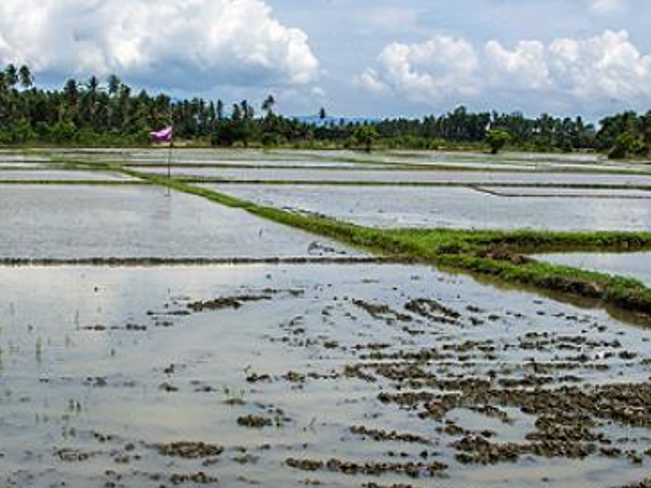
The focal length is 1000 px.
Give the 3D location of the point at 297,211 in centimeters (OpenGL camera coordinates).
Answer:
(-70, 82, -2545)

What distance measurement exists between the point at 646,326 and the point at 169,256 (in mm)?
8096

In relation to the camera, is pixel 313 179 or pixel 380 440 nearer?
pixel 380 440

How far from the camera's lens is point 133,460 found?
6.54 meters

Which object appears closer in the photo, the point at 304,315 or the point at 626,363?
the point at 626,363

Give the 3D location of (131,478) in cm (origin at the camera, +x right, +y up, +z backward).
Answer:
(-119, -143, -621)

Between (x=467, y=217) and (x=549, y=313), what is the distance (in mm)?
12952

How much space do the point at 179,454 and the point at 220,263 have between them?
975 centimetres

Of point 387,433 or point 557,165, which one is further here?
point 557,165

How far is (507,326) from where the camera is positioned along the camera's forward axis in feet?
37.9

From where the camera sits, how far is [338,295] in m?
13.4

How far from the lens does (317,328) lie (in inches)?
437

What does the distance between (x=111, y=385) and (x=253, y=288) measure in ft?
18.0

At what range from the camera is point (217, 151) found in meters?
79.5

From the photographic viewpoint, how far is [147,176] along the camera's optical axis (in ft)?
130

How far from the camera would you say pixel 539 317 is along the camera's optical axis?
12.2 m

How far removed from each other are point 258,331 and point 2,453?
4464 millimetres

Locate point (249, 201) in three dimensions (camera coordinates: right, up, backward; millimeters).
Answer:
(-2182, 1238, -28766)

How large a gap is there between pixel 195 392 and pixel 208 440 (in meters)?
1.30

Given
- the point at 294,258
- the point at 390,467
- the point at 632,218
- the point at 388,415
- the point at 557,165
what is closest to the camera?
the point at 390,467

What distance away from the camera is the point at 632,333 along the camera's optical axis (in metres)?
11.4

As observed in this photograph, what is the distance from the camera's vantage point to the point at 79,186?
33.9 m

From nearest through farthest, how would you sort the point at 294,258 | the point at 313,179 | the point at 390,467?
1. the point at 390,467
2. the point at 294,258
3. the point at 313,179
